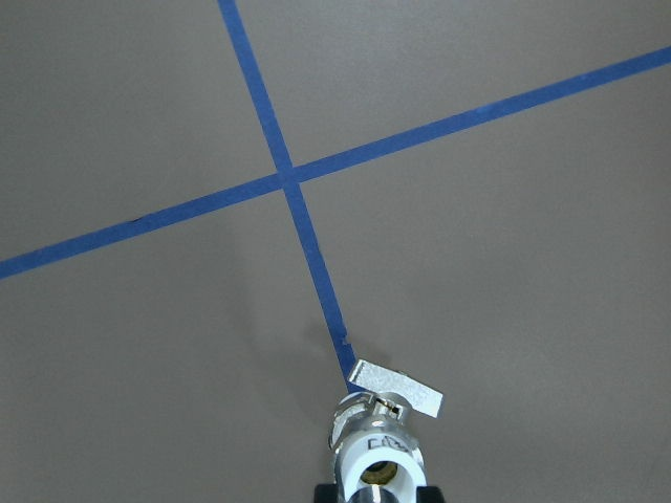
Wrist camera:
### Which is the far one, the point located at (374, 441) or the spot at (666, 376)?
the spot at (666, 376)

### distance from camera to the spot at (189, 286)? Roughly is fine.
approximately 29 centimetres

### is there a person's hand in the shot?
no, there's no hand in view.

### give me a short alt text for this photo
a shiny metal fitting with a flat tab and an open round end, seen from above on a grey surface with crossing blue lines.

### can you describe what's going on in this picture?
the view looks down on a plain grey surface marked with two blue lines that cross each other. near the bottom edge there's a shiny silvery metal piece with a round opening and a flat tab, with dark parts at the very edge of the frame that look like the gripper. the rest of the surface is empty.

